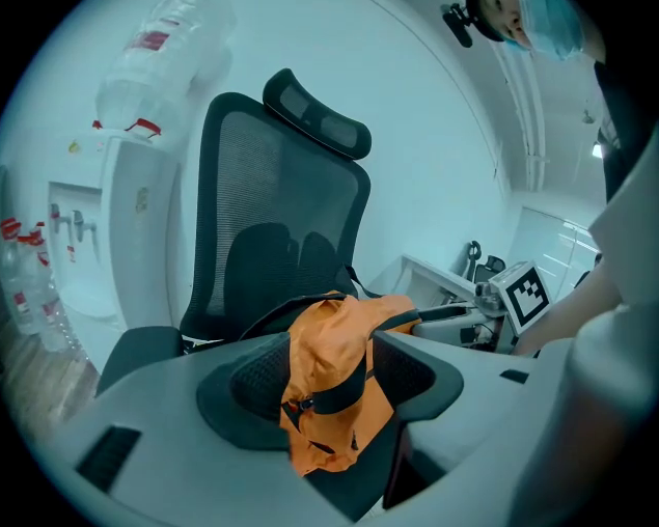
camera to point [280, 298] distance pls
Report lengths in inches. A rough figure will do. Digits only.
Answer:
16
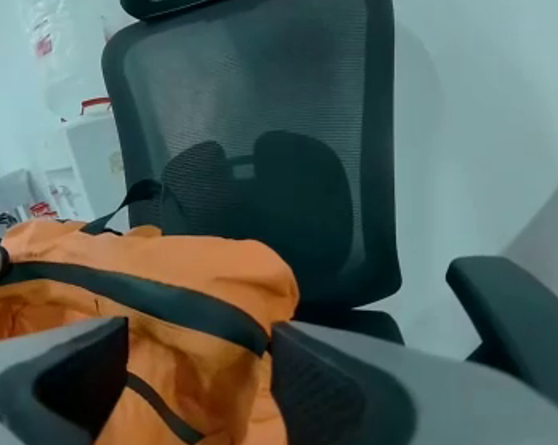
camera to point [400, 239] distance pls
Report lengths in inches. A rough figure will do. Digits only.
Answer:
22
